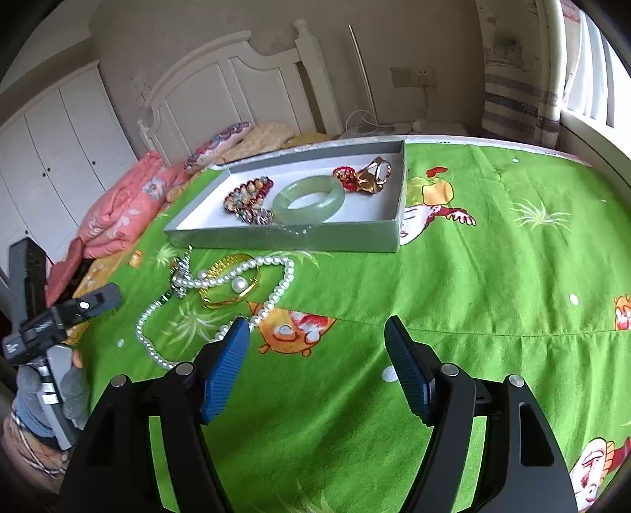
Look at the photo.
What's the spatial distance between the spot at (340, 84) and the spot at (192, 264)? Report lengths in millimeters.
985 millimeters
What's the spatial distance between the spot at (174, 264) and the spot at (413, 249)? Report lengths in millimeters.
269 millimeters
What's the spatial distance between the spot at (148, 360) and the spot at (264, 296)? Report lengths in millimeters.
132 millimeters
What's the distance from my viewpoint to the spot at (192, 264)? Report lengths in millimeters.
255 millimeters
